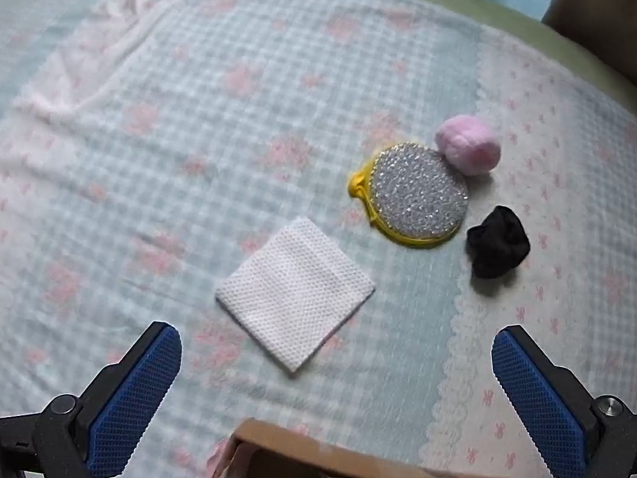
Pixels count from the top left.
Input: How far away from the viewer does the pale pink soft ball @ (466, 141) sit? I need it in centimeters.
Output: 34.6 cm
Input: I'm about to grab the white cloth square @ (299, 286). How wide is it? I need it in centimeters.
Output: 11.0 cm
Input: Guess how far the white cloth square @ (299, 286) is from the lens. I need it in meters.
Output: 0.318 m
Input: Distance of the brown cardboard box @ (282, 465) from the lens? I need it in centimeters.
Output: 25.7 cm
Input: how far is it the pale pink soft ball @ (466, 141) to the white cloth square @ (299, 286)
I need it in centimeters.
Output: 21.0 cm
